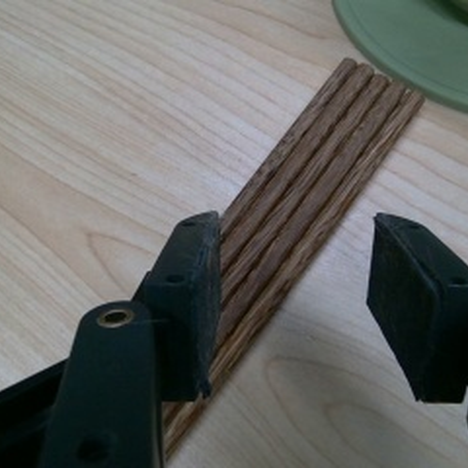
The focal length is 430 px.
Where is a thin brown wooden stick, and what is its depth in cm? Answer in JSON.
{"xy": [287, 209], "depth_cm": 14.6}
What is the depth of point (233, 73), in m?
0.180
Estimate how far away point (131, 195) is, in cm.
15.6
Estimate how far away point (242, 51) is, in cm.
18.5
